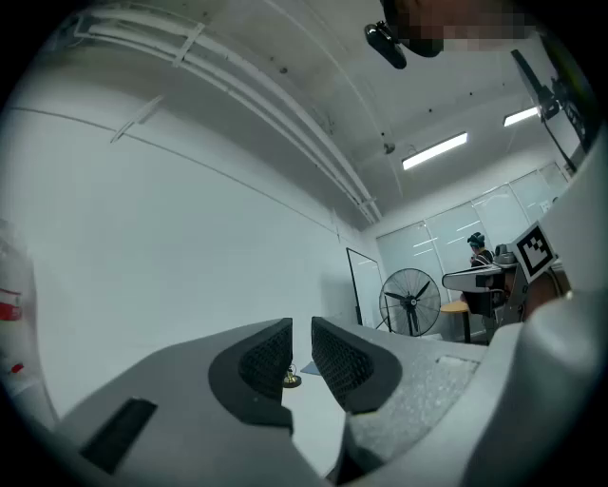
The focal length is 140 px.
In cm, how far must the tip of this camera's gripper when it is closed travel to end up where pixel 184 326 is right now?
79.2

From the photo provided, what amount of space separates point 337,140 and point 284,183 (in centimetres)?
153.7

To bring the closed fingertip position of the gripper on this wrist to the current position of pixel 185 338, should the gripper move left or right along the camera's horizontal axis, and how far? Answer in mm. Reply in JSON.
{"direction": "left", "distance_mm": 574}

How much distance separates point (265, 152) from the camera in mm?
1502

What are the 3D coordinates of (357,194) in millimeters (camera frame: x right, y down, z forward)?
(915, -837, 2293)

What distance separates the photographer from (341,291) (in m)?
1.713

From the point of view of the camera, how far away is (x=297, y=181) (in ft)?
6.016

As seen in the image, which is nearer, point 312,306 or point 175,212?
point 175,212

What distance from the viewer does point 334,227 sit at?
86.71 inches

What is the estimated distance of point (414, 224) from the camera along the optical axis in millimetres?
2569

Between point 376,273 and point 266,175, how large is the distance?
2090mm

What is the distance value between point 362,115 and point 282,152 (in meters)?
1.531

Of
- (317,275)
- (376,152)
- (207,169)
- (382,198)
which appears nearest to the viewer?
(207,169)

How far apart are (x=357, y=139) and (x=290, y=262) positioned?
257.6 cm

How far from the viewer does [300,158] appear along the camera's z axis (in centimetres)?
219.1

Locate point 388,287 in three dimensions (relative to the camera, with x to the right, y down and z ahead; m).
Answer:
(1.002, 0.527, 1.530)

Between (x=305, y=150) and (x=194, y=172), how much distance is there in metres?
1.161

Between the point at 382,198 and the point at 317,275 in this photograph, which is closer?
the point at 317,275

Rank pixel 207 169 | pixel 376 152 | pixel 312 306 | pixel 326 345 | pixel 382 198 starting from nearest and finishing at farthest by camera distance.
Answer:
pixel 326 345 → pixel 207 169 → pixel 312 306 → pixel 376 152 → pixel 382 198

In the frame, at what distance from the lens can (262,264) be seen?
100.3 cm

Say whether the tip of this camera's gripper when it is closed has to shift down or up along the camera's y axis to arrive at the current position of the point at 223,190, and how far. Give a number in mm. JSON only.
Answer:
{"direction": "up", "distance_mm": 443}

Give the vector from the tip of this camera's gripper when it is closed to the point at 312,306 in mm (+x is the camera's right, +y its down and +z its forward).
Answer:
(65, 517, 1121)

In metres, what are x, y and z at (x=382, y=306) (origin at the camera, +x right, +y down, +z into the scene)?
(0.913, 0.737, 1.473)

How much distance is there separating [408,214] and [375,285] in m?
1.932

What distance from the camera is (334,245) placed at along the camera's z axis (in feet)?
6.551

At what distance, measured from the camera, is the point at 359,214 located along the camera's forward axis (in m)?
3.386

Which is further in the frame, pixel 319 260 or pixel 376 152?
pixel 376 152
